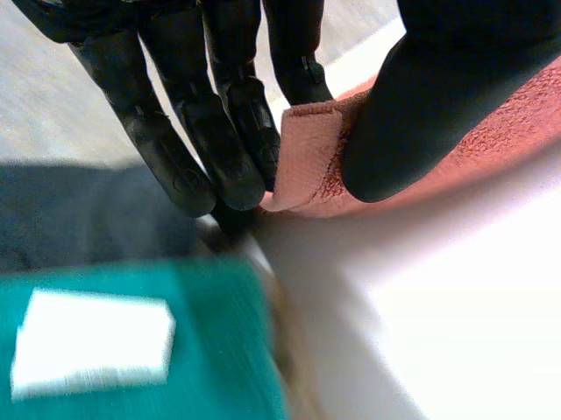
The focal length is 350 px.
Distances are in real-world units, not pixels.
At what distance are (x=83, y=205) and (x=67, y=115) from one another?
34.1cm

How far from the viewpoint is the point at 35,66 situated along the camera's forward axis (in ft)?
1.564

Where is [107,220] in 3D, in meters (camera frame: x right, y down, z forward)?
(-0.119, 0.005, 0.234)

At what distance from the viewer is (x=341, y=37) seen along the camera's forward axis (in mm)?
606

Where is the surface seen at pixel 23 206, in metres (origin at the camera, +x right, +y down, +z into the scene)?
(-0.194, -0.005, 0.256)

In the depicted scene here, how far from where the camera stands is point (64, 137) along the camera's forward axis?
1.697 feet

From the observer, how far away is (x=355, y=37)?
2.013 feet

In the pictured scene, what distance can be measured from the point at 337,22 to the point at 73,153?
0.488 meters

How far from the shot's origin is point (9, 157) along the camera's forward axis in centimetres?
50.0

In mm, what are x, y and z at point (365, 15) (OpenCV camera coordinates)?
(149, -352, 607)

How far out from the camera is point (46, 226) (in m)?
0.248

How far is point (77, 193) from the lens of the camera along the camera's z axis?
0.861 ft

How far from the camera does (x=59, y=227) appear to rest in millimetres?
246

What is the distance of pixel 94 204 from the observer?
9.81 inches
